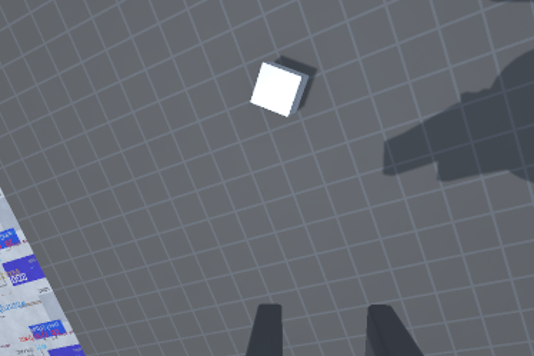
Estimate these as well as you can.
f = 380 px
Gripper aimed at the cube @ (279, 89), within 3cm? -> no
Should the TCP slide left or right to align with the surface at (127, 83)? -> left
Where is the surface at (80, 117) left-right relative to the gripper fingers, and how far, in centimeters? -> left 16.8cm
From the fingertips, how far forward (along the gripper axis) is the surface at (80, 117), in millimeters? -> 192mm
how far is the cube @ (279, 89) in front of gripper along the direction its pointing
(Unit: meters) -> 0.125m
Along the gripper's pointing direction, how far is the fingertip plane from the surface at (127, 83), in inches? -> 7.0in
